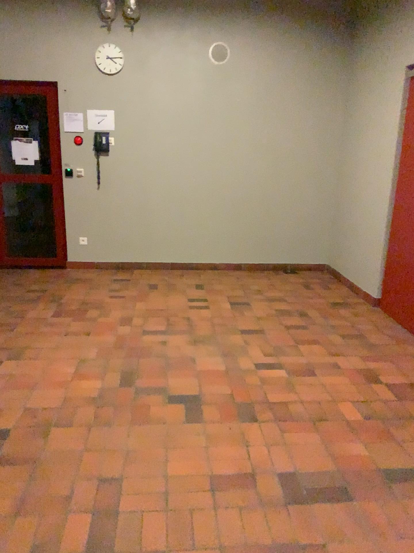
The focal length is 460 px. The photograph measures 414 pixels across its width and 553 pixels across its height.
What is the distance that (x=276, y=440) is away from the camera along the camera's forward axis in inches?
94.2

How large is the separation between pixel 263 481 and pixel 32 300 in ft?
9.96

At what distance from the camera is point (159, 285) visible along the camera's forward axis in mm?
4949

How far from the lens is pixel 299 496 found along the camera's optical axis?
2.01 metres

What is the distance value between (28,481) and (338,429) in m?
1.58

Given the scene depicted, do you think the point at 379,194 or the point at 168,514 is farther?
the point at 379,194

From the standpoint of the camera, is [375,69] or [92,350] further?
[375,69]

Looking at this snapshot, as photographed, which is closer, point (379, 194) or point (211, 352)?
point (211, 352)

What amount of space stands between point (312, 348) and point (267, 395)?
33.1 inches

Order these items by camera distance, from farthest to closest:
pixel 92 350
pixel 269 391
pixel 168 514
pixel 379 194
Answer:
1. pixel 379 194
2. pixel 92 350
3. pixel 269 391
4. pixel 168 514

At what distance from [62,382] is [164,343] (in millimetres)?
872

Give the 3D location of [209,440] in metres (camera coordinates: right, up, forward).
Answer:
(0.02, -0.88, 2.38)

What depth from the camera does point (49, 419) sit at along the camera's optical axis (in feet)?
8.25

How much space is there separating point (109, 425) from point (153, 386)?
469mm

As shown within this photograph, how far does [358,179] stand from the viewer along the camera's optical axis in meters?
4.96

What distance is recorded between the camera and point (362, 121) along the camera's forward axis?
192 inches

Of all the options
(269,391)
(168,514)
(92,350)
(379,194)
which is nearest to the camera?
(168,514)

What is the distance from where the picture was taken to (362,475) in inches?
84.7

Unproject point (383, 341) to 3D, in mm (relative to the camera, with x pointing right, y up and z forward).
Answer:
(1430, -569, 3691)

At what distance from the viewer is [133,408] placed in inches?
104

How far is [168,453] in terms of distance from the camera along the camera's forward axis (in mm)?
2271

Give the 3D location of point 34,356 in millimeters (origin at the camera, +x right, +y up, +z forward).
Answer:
(-1210, -605, 3234)

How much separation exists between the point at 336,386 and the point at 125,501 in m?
1.56
